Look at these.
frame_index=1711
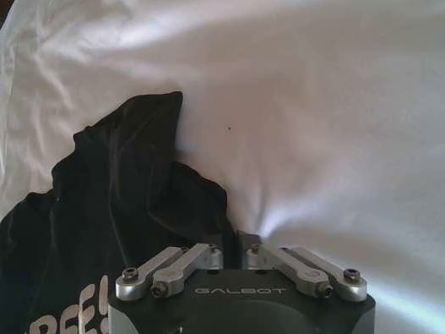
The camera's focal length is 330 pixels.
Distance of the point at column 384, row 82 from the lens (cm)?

18 centimetres

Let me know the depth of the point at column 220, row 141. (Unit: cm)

27 centimetres

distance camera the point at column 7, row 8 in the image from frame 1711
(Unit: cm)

247 centimetres

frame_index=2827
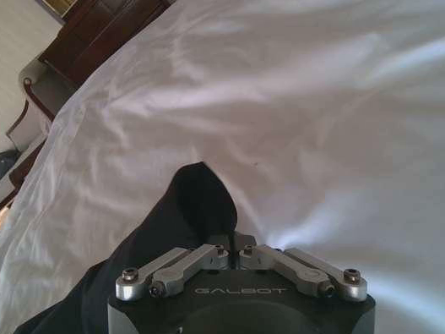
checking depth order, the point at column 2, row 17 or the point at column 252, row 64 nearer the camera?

The point at column 252, row 64

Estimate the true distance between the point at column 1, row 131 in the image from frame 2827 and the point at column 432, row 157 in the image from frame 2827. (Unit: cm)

430 centimetres

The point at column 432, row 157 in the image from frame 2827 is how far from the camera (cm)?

21 centimetres

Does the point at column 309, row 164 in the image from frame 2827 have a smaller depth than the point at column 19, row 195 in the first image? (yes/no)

Yes

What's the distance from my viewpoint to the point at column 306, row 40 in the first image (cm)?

24 centimetres

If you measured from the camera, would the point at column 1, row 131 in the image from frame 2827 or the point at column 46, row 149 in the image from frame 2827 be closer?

The point at column 46, row 149 in the image from frame 2827

